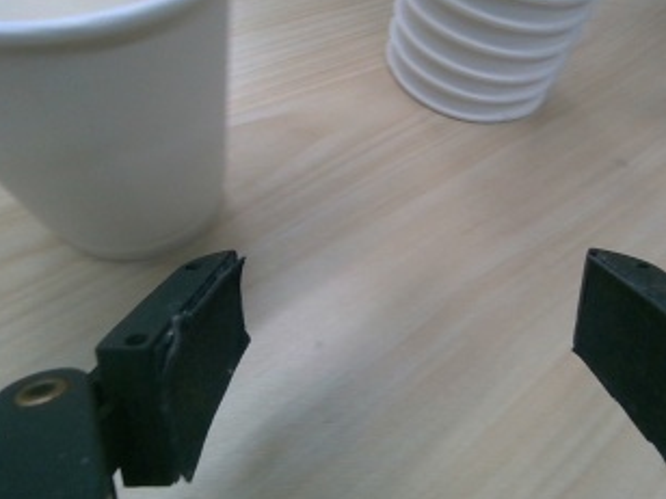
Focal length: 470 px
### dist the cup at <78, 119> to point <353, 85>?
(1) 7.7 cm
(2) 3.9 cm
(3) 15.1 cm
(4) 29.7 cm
3

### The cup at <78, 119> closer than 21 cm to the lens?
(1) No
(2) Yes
2

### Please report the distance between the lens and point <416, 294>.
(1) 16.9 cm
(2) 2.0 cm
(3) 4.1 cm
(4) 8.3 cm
1

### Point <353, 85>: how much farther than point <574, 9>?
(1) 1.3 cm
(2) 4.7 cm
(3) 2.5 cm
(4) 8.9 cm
2

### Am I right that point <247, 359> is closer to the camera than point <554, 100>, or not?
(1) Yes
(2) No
1

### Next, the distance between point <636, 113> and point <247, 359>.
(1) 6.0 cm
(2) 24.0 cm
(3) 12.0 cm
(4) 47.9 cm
2

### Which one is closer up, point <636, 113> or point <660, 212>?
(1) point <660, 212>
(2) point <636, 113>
1

